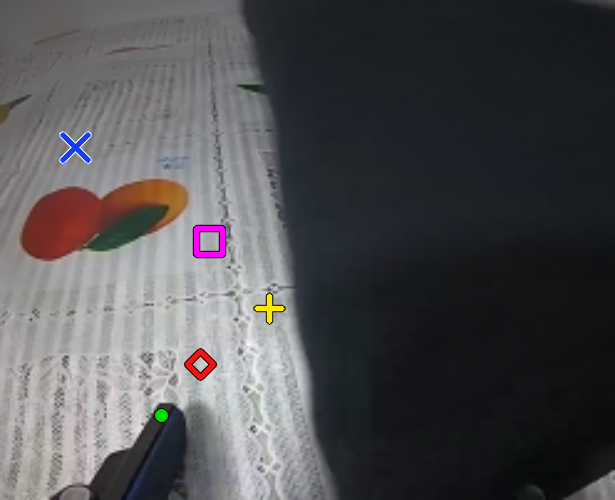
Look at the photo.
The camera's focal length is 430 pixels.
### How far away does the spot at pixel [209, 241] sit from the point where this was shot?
around 172 mm

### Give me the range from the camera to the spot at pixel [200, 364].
around 131 mm

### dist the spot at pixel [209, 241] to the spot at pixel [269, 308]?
around 42 mm

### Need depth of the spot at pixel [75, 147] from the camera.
around 220 mm

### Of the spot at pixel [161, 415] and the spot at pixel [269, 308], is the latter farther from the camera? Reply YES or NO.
YES

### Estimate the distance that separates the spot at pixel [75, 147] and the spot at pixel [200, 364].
around 168 mm

